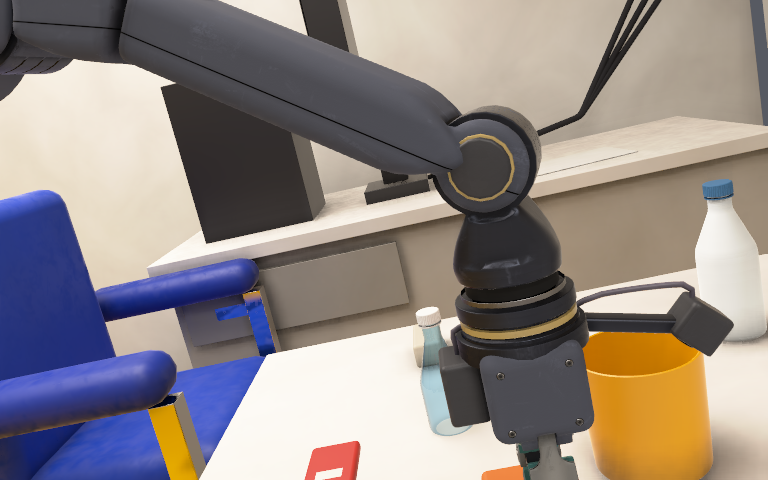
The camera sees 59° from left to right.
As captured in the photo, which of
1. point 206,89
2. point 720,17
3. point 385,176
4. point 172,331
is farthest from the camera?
point 172,331

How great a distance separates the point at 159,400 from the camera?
1177 mm

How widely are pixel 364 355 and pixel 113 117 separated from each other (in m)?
2.15

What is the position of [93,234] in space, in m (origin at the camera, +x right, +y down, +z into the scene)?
(-1.239, -0.023, 2.887)

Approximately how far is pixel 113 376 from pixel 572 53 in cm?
213.5

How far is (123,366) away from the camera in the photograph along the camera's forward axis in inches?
46.13

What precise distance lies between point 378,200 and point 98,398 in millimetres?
1113

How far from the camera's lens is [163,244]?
9.459 ft

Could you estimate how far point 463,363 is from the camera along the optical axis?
358 millimetres

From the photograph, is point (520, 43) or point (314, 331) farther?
point (520, 43)

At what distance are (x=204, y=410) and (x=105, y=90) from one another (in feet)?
5.71

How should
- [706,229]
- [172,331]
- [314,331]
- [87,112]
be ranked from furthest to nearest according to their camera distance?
[172,331] → [87,112] → [314,331] → [706,229]

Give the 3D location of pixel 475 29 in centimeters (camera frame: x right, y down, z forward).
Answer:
(35.6, -82.0, 263.6)

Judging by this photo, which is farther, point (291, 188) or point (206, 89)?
point (291, 188)

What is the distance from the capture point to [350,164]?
277.4 cm

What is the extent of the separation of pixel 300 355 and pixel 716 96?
2.25 metres

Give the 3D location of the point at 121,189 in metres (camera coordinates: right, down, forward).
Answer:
(-1.101, -0.212, 2.838)

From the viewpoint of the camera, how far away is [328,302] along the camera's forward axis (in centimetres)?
191.0

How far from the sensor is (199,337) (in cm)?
195.0

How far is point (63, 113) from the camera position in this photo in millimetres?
2777

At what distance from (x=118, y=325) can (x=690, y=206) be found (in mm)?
2347

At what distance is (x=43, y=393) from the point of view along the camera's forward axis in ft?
3.83

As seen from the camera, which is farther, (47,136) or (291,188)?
(47,136)
